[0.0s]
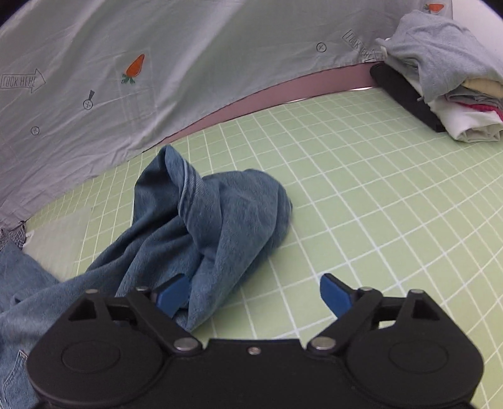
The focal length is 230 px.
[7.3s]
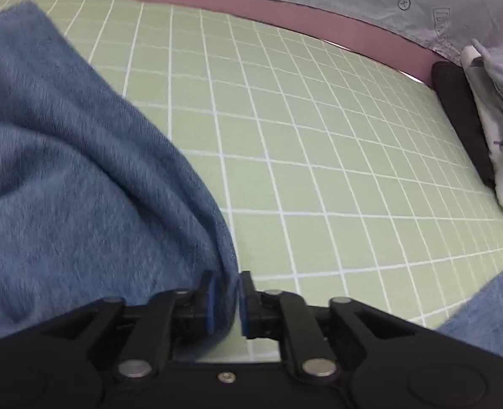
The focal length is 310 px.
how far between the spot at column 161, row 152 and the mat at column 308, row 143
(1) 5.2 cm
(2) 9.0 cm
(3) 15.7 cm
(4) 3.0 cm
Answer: 3
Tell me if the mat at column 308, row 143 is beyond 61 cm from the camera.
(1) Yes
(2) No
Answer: 2
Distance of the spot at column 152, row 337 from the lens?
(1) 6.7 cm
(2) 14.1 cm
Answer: 1
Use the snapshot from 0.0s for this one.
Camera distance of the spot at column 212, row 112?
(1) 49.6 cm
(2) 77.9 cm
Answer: 1
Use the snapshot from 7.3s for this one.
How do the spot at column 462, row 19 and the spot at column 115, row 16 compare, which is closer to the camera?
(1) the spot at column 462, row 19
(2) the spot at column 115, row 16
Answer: 2
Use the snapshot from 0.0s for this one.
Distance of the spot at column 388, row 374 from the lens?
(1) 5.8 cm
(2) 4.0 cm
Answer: 2
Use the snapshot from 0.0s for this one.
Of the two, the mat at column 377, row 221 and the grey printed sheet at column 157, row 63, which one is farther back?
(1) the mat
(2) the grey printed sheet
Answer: 2
